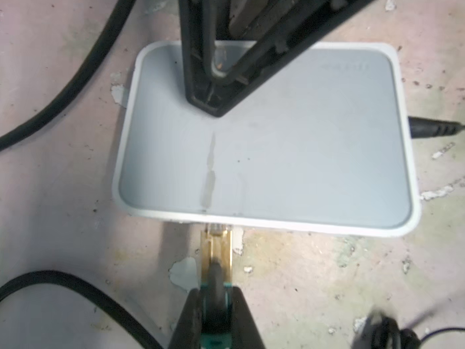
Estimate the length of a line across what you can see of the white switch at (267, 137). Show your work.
Physical span ≈ 12.2 cm
Opposite edges: (121, 134), (411, 140)
Span in pixels = √((411 - 121)² + (140 - 134)²) = 290 px
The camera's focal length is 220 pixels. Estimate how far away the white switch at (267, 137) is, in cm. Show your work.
Depth = focal length × physical span / span in pixels = 220 × 12.2 / 290 = 9.3 cm
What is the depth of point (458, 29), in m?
0.104
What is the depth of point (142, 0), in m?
0.116
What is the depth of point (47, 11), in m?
0.122
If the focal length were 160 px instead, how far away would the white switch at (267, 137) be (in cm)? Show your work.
Depth = focal length × physical span / span in pixels = 160 × 12.2 / 290 = 6.7 cm
